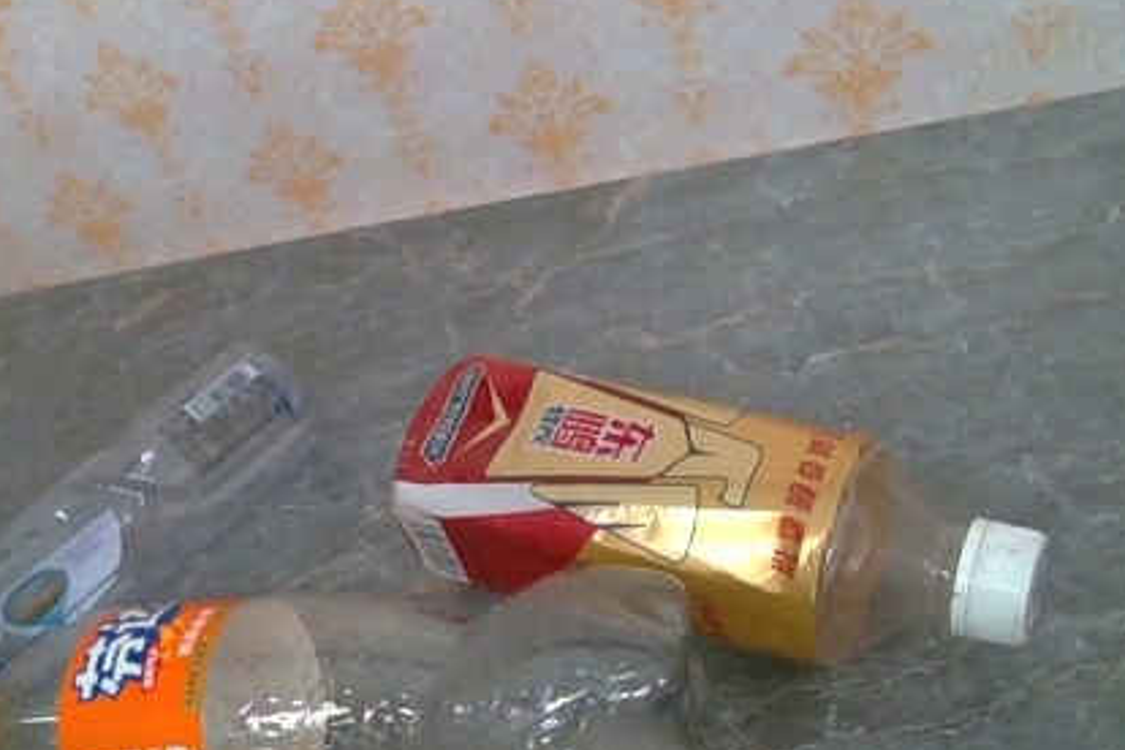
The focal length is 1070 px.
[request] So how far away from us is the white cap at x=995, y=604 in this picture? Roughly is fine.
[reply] 26 cm
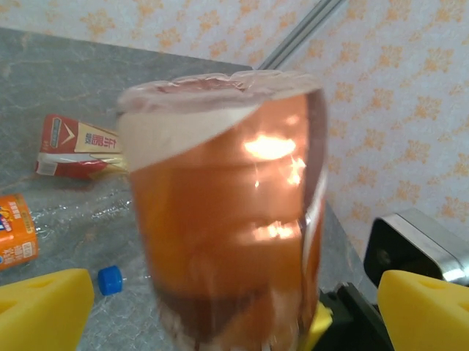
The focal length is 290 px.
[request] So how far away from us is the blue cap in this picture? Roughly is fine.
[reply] 31 cm
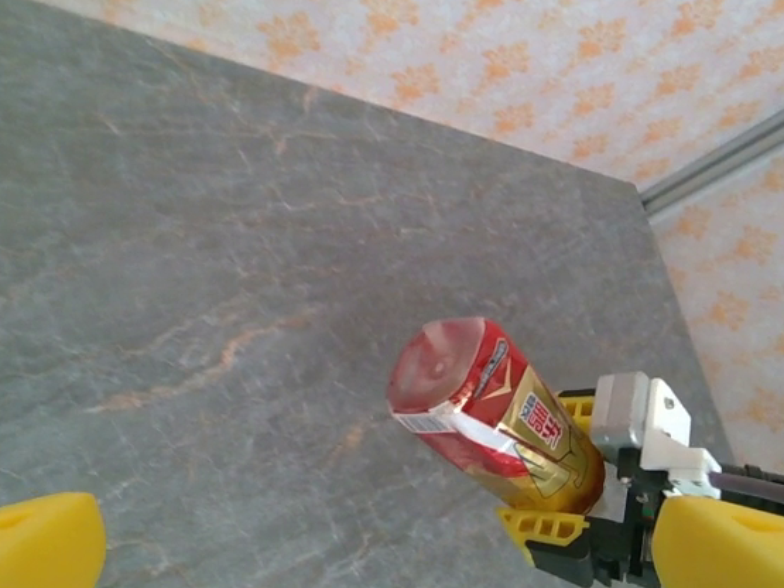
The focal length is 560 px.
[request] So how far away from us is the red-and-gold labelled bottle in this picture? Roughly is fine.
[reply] 28 cm
